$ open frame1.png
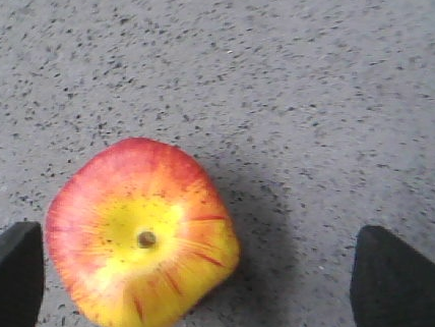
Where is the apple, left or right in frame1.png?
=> left
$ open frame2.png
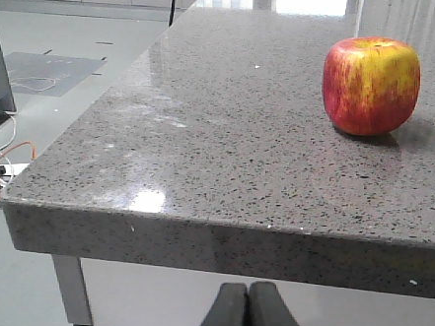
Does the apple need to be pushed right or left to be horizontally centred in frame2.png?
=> left
